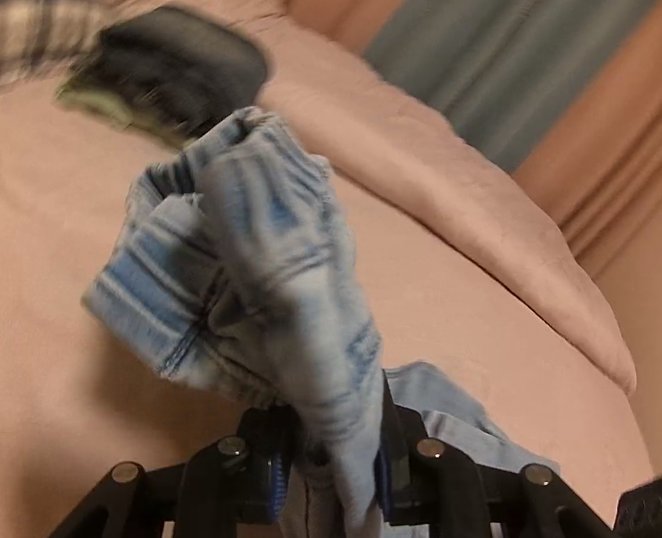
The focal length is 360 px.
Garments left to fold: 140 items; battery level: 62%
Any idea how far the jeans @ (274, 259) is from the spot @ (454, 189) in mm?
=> 520 mm.
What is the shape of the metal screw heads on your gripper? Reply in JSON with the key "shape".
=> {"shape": "round"}
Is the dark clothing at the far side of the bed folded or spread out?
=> It is folded into a compact pile.
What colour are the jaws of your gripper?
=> Your question is about my gripper's jaws, and they are mostly black.
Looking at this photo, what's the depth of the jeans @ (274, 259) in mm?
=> 73 mm.
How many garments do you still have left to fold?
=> 140 items
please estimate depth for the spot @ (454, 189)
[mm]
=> 533 mm.
